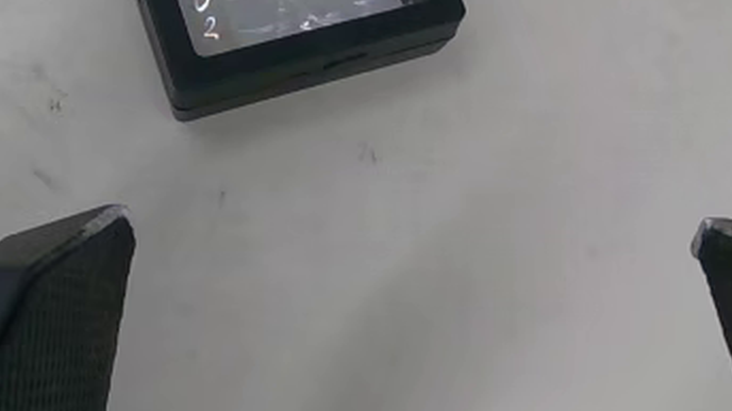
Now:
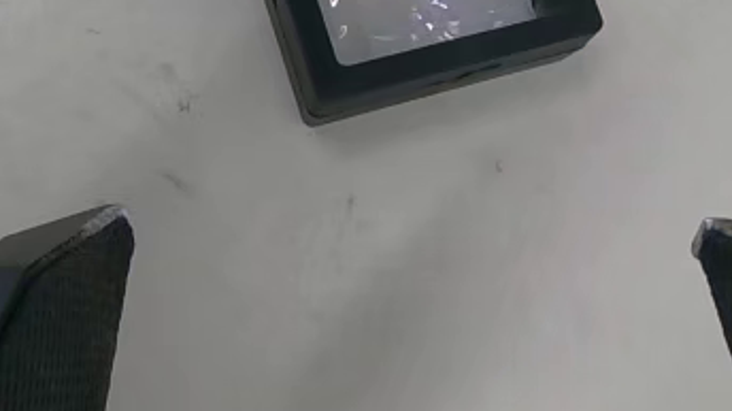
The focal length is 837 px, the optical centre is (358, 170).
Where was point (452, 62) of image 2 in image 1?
[315, 52]
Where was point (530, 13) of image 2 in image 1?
[396, 4]
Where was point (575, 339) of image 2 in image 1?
[453, 322]
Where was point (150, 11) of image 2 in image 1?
[20, 14]
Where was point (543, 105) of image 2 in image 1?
[418, 95]
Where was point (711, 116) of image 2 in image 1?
[588, 101]
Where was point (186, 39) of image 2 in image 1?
[56, 40]
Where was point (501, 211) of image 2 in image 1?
[376, 199]
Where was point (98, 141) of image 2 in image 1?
out of view
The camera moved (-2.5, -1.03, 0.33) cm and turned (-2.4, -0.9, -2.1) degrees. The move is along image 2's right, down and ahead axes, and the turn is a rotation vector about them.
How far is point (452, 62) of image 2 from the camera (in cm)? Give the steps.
Same point in image 1: (315, 52)
Lens distortion: small
Without the rotation = (315, 52) rotated by (2.4, 0.9, 2.1) degrees = (333, 15)
Disparity in x = 333 − 452 = -119 px
Pixels from centre = 333 − 358 = -25 px
Depth = (focal length × move right − pixels from centre × move ahead) ÷ disparity = (837 × (-2.5) − (-25) × 0.33) ÷ (-119) = (-2092.5 − (-8.25)) ÷ (-119) = -2084.25 ÷ (-119) = 17.5 cm
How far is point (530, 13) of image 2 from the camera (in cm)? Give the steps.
Same point in image 1: (396, 4)
Lens distortion: small
Without the rotation = (396, 4) rotated by (2.4, 0.9, 2.1) degrees = (416, -31)
Disparity in x = 416 − 530 = -114 px
Pixels from centre = 416 − 358 = 58 px
Depth = (focal length × move right − pixels from centre × move ahead) ÷ disparity = (837 × (-2.5) − 58 × 0.33) ÷ (-114) = (-2092.5 − 19.14) ÷ (-114) = -2111.64 ÷ (-114) = 18.5 cm
